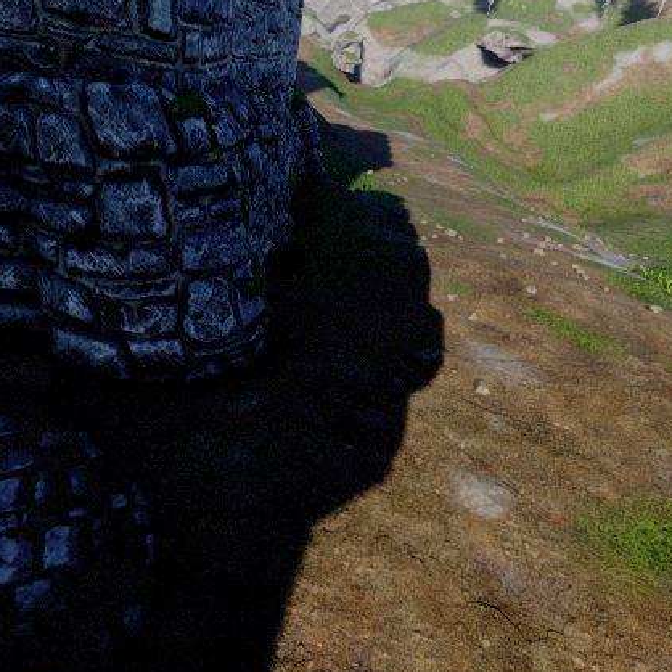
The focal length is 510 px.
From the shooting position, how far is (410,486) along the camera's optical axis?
4850mm

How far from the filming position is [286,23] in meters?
11.2

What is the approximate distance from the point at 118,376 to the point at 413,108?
57.0 meters

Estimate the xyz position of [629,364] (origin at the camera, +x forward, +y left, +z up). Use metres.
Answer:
(7.79, -4.56, -0.43)

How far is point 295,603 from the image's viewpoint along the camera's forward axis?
3688 millimetres

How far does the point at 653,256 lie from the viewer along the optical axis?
106ft

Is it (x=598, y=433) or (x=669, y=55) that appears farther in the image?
(x=669, y=55)

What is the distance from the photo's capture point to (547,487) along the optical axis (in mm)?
5189

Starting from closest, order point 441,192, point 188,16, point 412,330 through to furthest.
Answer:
point 188,16 < point 412,330 < point 441,192

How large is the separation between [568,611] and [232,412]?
3.47 meters

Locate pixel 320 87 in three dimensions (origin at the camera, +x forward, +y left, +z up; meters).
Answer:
(54.24, 1.51, 26.40)

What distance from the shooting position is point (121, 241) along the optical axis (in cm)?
517

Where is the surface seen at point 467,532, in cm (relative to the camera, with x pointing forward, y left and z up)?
(450, -116, -172)

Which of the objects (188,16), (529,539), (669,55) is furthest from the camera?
(669,55)

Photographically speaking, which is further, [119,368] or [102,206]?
[119,368]

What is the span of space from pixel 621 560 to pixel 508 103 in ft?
224

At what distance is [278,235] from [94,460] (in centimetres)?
558

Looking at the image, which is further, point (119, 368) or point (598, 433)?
point (598, 433)

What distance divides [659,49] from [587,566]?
3127 inches

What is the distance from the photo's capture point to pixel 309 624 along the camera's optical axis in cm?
357

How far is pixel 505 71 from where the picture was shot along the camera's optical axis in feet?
216

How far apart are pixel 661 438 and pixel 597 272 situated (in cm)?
719

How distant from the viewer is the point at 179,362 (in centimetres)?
557
